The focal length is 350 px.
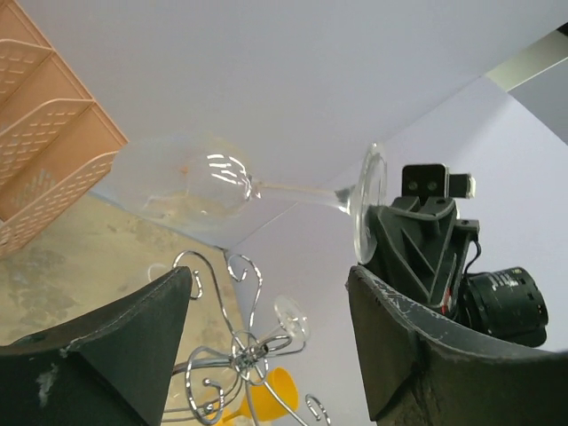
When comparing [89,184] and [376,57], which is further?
[376,57]

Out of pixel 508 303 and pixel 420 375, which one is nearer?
pixel 420 375

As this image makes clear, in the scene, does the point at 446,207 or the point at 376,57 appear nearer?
the point at 446,207

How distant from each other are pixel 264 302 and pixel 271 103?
558mm

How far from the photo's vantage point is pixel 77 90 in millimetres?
463

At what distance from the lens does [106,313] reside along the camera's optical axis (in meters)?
0.090

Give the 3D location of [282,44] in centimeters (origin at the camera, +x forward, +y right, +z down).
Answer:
(67.9, -1.2, -33.9)

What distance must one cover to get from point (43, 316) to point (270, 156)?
0.588 meters

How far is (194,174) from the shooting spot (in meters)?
0.210

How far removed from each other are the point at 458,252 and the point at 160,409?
9.52 inches

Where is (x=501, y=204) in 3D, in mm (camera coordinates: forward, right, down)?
(797, 497, -27)

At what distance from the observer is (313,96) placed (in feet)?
2.618

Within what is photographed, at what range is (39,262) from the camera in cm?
56.7

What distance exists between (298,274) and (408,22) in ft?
2.225

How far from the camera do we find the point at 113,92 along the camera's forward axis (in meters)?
0.639

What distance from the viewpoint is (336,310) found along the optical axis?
897mm

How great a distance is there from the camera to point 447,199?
11.39 inches

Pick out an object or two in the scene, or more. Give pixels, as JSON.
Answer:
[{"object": "glass", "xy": [200, 182]}]
